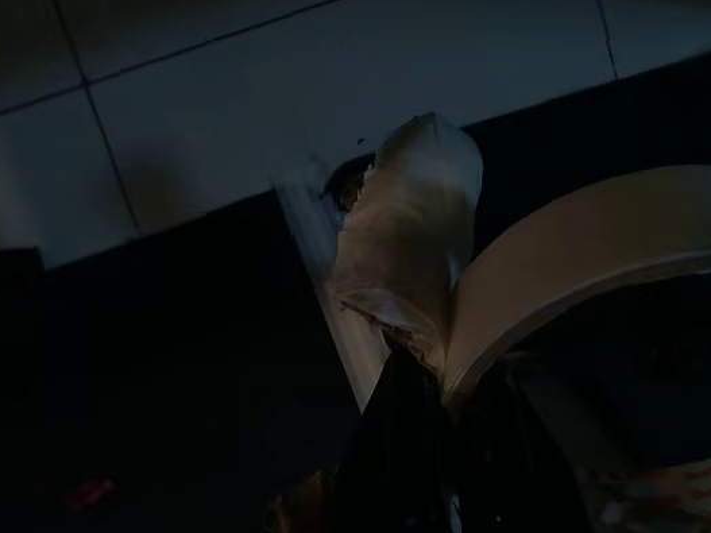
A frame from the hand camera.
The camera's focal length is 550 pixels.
Q: How far into the scene is the point at x=250, y=150, counting from the camera?
A: The image puts the point at x=250, y=150 at a depth of 631 millimetres.
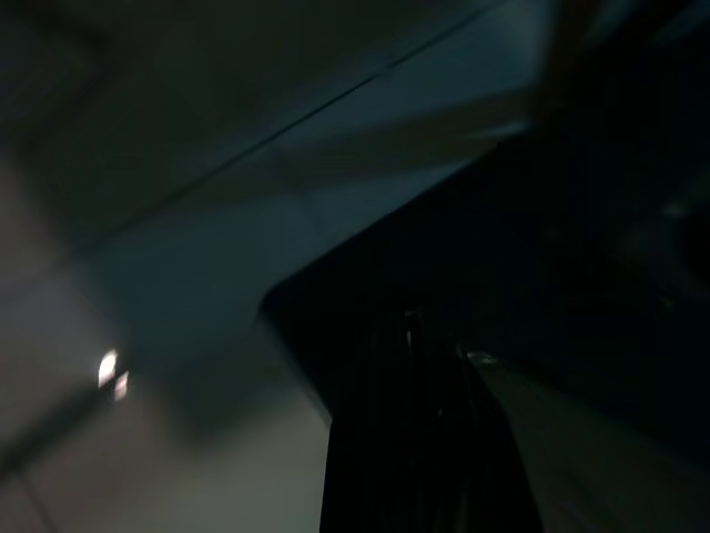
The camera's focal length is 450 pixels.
Q: How far into the scene is the point at x=152, y=37, counting from the camera?
A: The image puts the point at x=152, y=37 at a depth of 797 millimetres.
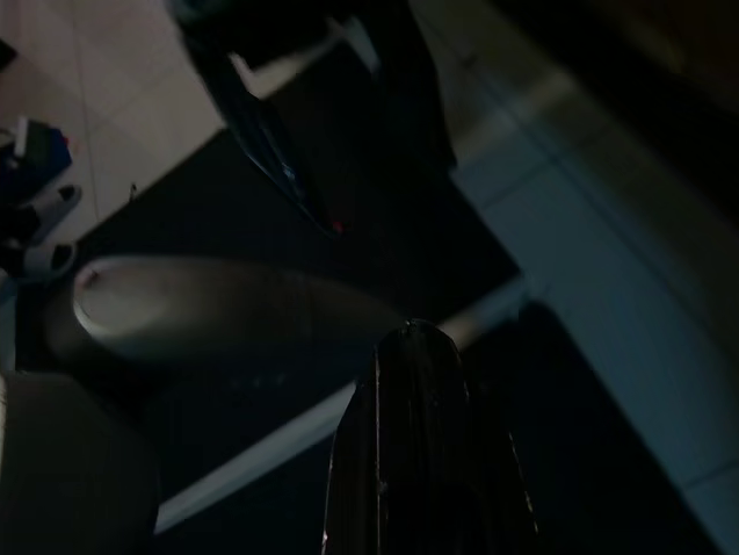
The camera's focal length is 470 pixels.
Q: How far into the scene is the point at x=130, y=446, counting from the camera?
A: The image puts the point at x=130, y=446 at a depth of 270 millimetres.
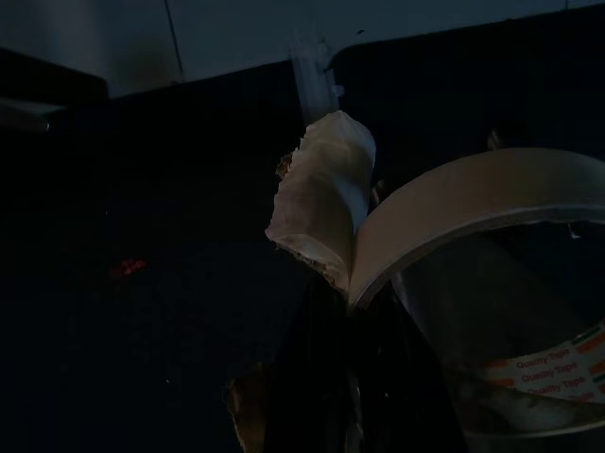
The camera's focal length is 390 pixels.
Q: How far into the scene is the point at x=528, y=378, counting from the camera?
A: The image puts the point at x=528, y=378 at a depth of 115 millimetres.
